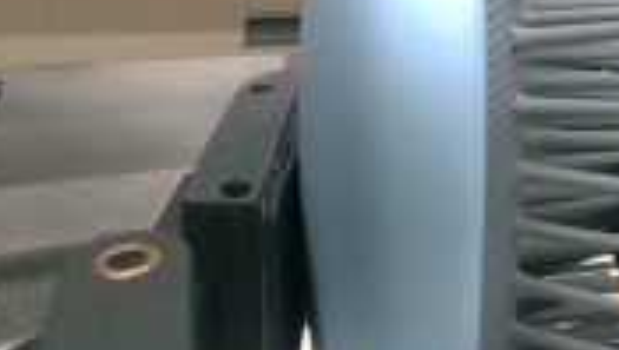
<question>At which pixel can you see the hairbrush, and how far away, in cm?</question>
<answer>[419, 121], 7.0 centimeters</answer>
<question>Find the distance between point [83, 206] and the camera.</question>
<answer>About 155.4 centimeters</answer>
